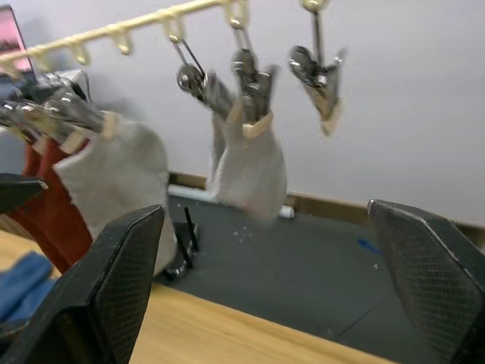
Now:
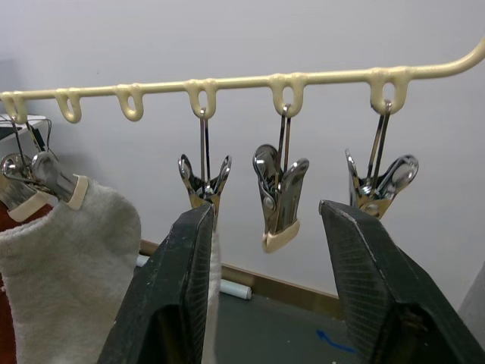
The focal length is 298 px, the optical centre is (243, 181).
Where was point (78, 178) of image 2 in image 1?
[106, 113]
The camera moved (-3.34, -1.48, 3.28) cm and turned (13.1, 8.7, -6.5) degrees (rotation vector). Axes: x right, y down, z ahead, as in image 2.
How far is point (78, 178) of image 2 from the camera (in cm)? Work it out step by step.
Match in image 1: (106, 113)
Lens distortion: small
With the camera's turn undone = (106, 113) rotated by (-13.1, -8.7, 6.5) degrees = (58, 161)
Shift in x = 58 - 78 = -20 px
Pixels from centre = 58 - 243 = -185 px
Depth = (focal length * move right - pixels from centre * move ahead) / shift = (298 * (-3.34) - (-185) * 3.28) / (-20) = (-995.32 - (-606.8)) / (-20) = -388.52 / (-20) = 19.4 cm
